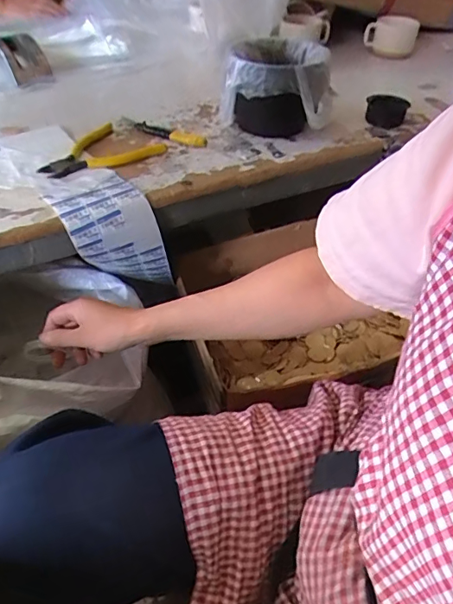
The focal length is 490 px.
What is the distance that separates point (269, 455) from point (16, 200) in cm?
42.5

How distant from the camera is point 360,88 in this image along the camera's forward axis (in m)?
1.09

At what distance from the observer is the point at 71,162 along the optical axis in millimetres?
661

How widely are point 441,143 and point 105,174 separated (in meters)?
0.46

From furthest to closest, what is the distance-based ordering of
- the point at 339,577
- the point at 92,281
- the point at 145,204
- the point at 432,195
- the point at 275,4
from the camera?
the point at 275,4, the point at 92,281, the point at 145,204, the point at 339,577, the point at 432,195

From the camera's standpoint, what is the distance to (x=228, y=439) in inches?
17.48

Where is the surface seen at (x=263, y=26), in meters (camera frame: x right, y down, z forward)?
(0.071, -0.533, 0.947)

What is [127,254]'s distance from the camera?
63.6 centimetres

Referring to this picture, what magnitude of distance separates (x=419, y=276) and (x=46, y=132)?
0.62 m

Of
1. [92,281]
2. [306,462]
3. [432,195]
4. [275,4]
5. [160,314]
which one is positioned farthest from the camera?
[275,4]

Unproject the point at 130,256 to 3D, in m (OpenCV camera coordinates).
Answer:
(-0.128, -0.061, 0.642)

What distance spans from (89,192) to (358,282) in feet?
1.20

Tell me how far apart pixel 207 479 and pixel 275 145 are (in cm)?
50.8

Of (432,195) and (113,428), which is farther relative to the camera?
(113,428)

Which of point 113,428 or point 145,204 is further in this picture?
point 145,204

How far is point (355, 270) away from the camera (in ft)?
1.30

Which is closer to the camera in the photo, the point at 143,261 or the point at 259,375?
the point at 143,261

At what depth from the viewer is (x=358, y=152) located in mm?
755

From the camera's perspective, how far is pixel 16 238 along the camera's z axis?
54.8 cm

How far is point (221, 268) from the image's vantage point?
2.741ft

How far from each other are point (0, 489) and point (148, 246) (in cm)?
35.0

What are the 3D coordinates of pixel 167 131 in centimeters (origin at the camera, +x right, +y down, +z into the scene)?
(-9.0, -25.9, 74.2)

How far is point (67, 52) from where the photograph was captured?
961 millimetres
